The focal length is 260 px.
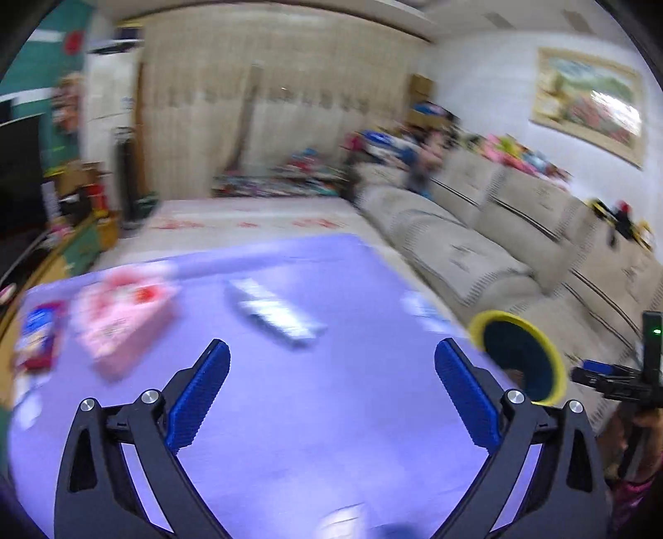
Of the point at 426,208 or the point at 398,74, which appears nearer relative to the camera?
the point at 426,208

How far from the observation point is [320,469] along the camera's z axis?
16.1 centimetres

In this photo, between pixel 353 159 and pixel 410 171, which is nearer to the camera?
pixel 410 171

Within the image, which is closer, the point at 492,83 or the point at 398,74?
the point at 492,83

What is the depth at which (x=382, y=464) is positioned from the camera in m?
0.168

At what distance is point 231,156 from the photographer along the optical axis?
7.586 feet

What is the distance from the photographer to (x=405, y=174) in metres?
2.044

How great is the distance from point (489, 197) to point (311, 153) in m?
1.878

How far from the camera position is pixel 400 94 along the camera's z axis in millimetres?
2332

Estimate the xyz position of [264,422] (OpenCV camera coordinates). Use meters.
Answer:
(-0.056, 0.130, 0.190)

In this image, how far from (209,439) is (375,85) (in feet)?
10.105

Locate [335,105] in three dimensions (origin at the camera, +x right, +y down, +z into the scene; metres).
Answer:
(0.073, -1.783, 2.288)

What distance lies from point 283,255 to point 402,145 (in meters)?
2.199

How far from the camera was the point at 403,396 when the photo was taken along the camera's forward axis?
231mm

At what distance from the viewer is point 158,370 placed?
204 millimetres

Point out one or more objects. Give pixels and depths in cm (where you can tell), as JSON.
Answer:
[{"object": "white wrapper", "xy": [273, 314], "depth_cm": 27.7}, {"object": "TV stand", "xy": [81, 250]}, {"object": "pink box", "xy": [124, 319], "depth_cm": 19.9}, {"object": "purple tablecloth", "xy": [289, 414], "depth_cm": 20.0}, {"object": "blue-red packet", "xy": [37, 336]}]

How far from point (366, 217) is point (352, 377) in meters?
1.934

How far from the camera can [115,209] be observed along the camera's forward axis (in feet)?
5.368
